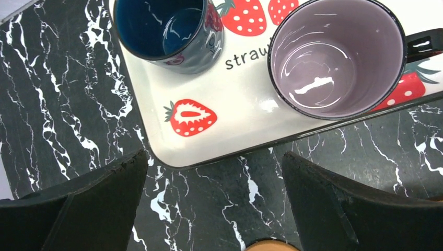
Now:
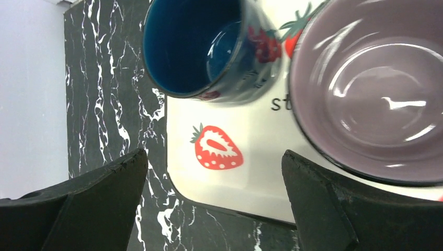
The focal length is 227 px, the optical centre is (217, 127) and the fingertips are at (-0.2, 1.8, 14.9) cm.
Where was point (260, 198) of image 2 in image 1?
[240, 137]
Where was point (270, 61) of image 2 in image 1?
[219, 31]
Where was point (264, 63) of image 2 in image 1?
[216, 31]
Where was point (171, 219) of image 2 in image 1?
[166, 200]
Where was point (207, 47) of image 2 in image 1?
[162, 29]
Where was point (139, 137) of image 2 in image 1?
[109, 140]
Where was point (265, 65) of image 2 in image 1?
[217, 33]
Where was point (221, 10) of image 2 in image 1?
out of view
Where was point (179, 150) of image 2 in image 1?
[157, 131]
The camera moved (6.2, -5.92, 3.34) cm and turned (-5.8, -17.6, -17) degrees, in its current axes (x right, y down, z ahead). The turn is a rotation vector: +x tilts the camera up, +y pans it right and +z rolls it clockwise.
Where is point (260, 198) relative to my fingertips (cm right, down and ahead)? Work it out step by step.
Match in image 1: (240, 137)
Lens distortion: small
Without the rotation = (240, 137) rotated by (5.8, 17.6, 17) degrees = (313, 132)
Shift in y = 132 - 198 = -66 px
Pixels from centre = 132 - 127 = 5 px
Depth = (focal length · move down - pixels from centre · move ahead) / shift = (227 · (-5.92) - 5 · 3.34) / (-66) = (-1343.84 - 16.7) / (-66) = -1360.54 / (-66) = 20.6 cm
Right of the camera = (x - centre x) · depth / focal length = (260 - 217) · 20.6 / 227 = 3.9 cm
Down from the camera = (y - centre y) · depth / focal length = (198 - 127) · 20.6 / 227 = 6.4 cm
Offset = (right, down, depth) - fingertips = (3.9, 6.4, 20.6) - (-0.2, 1.8, 14.9) = (4.1, 4.6, 5.7) cm
Between the fingers? no
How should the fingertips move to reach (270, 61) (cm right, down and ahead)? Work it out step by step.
Match in image 1: (219, 31)
Lens distortion: small
Without the rotation = (219, 31) rotated by (5.8, 17.6, 17) degrees = (329, 11)
Shift in x = 329 - 270 = 59 px
Pixels from centre = 329 - 217 = 112 px
Depth = (focal length · move right - pixels from centre · move ahead) / shift = (227 · 6.2 - 112 · 3.34) / 59 = (1407.4 - 374.08) / 59 = 1033.32 / 59 = 17.5 cm
Right of the camera = (x - centre x) · depth / focal length = (270 - 217) · 17.5 / 227 = 4.1 cm
Down from the camera = (y - centre y) · depth / focal length = (61 - 127) · 17.5 / 227 = -5.1 cm
Offset = (right, down, depth) - fingertips = (4.1, -5.1, 17.5) - (-0.2, 1.8, 14.9) = (4.3, -6.9, 2.6) cm
Between the fingers? no
